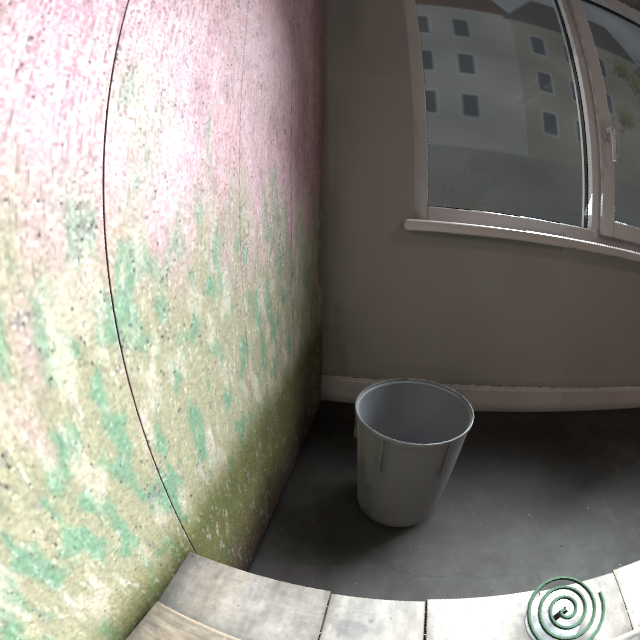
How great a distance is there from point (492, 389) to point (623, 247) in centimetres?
78.4

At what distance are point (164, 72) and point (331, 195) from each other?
29.00 inches

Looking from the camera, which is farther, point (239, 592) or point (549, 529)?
point (549, 529)

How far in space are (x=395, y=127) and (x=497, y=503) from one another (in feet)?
3.52

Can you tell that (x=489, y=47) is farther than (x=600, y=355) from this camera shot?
Yes

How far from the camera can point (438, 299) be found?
0.93m

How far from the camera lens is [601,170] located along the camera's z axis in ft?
2.33

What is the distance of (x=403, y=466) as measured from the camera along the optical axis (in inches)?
19.78

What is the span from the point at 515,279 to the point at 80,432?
1.07 meters

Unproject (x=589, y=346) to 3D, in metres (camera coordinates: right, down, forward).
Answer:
(0.978, 0.096, 0.839)

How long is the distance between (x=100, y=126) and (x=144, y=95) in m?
0.06

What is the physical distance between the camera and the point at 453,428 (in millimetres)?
624

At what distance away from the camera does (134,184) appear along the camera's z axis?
216 mm

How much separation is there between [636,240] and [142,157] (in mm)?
1462

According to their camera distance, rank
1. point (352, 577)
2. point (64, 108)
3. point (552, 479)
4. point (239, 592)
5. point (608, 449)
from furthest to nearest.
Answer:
point (608, 449), point (552, 479), point (352, 577), point (239, 592), point (64, 108)

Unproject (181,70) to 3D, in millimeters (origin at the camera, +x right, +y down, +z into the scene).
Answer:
(-144, -260, 231)

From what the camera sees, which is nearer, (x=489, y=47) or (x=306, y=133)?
(x=306, y=133)

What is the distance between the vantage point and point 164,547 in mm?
255

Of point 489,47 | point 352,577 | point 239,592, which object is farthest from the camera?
point 489,47

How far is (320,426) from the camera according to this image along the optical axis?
95.5 centimetres

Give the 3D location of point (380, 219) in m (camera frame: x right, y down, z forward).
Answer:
(0.182, -0.302, 0.899)

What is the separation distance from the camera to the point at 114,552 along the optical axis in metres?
0.18

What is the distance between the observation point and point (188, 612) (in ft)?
0.70
